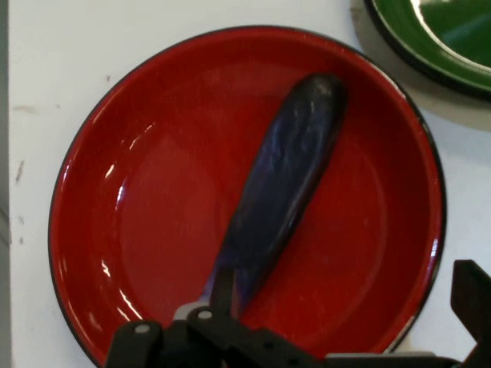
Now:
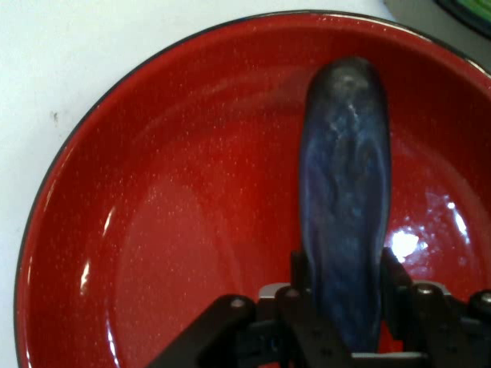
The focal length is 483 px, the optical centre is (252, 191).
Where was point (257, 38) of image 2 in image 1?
[259, 40]
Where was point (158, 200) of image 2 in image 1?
[168, 144]
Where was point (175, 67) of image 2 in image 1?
[199, 50]
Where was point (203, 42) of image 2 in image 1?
[221, 36]
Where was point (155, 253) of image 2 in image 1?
[158, 180]
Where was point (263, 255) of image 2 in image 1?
[233, 194]
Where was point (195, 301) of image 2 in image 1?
[178, 217]
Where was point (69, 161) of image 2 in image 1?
[112, 100]
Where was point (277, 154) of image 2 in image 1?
[259, 126]
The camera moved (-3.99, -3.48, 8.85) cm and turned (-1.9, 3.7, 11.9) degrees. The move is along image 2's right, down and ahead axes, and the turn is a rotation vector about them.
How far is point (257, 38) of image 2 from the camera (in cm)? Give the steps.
Match in image 1: (259, 40)
Lens distortion: small
Corrected for the turn = (259, 40) rotated by (1.9, -3.7, -11.9) degrees = (194, 27)
Shift in x = 194 − 257 = -63 px
Pixels from centre = 194 − 252 = -58 px
Depth = (focal length × move right − pixels from centre × move ahead) / shift = (483 × (-3.99) − (-58) × 8.85) / (-63) = (-1927.17 − (-513.3)) / (-63) = -1413.87 / (-63) = 22.4 cm
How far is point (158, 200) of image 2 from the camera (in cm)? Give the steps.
Match in image 1: (168, 144)
Lens distortion: small
Corrected for the turn = (168, 144) rotated by (1.9, -3.7, -11.9) degrees = (126, 149)
Shift in y = 149 − 200 = -51 px
Pixels from centre = 149 − 191 = -42 px
Depth = (focal length × move down − pixels from centre × move ahead) / shift = (483 × (-3.48) − (-42) × 8.85) / (-51) = (-1680.84 − (-371.7)) / (-51) = -1309.14 / (-51) = 25.7 cm
